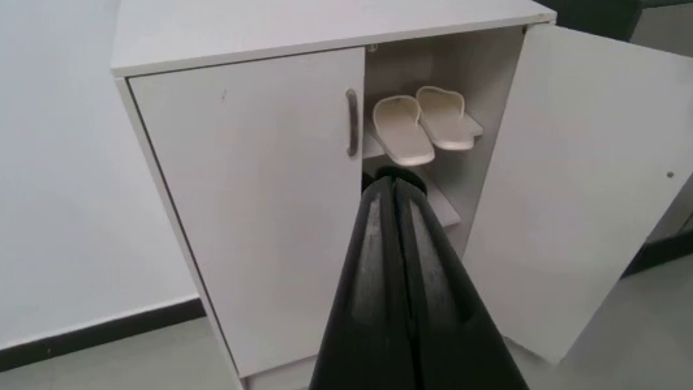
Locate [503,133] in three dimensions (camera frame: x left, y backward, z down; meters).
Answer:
(-0.267, -0.720, -0.104)

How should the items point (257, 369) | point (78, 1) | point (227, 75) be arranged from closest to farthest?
point (227, 75), point (78, 1), point (257, 369)

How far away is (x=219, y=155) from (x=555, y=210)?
1.904ft

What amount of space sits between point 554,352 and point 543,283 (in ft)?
0.778

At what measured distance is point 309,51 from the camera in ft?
1.645

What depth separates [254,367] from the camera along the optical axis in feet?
2.934

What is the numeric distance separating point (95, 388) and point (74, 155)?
62.8cm

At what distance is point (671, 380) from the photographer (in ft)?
3.600

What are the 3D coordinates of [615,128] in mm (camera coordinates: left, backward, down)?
(-395, -614, -98)

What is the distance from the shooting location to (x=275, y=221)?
653mm

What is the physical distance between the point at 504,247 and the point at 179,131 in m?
0.663

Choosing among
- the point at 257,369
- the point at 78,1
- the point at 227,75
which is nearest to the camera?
the point at 227,75

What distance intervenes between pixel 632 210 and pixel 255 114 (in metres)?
0.609

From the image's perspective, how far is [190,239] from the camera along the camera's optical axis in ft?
2.014

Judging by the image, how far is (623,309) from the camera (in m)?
1.249

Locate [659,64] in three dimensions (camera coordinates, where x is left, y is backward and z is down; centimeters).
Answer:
(-40.3, -53.8, -16.8)

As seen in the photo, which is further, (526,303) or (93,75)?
(526,303)

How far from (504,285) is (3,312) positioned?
1163 millimetres

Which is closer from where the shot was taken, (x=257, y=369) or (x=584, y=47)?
(x=584, y=47)

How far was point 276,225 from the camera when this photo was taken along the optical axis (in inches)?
25.89

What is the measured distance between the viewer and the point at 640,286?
51.53 inches

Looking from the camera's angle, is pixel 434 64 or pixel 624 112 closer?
pixel 624 112

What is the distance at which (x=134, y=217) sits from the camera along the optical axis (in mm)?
945
